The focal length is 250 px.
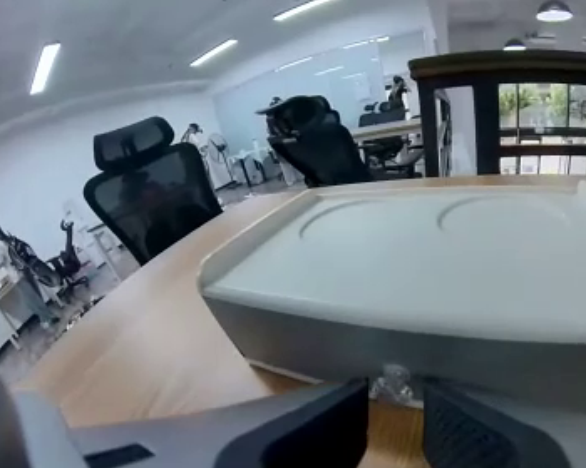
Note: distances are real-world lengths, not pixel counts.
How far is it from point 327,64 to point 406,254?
545.3 cm

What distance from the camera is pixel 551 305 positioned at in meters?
0.055

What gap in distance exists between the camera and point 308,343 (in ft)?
0.408

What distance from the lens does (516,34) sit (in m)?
3.285

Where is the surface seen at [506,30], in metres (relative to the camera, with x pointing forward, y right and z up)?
(3.390, 4.087, 4.754)

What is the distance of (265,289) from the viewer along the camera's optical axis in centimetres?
13.9

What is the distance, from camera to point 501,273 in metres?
0.079

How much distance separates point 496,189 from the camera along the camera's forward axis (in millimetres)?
144

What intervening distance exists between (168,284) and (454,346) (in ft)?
1.323

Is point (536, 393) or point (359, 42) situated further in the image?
point (359, 42)

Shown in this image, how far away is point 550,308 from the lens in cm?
5.4

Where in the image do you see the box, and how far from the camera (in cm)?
[439, 261], 10.3 cm

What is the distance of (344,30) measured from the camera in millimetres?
4072

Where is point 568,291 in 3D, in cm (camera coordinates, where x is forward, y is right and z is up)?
(5.4, 9.8, -2.1)

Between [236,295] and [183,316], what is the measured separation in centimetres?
18.3

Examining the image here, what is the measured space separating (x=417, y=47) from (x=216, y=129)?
4.608m

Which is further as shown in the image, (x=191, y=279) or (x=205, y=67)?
(x=205, y=67)

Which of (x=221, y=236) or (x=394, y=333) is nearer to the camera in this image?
(x=394, y=333)

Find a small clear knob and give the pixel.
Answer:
[395,383]
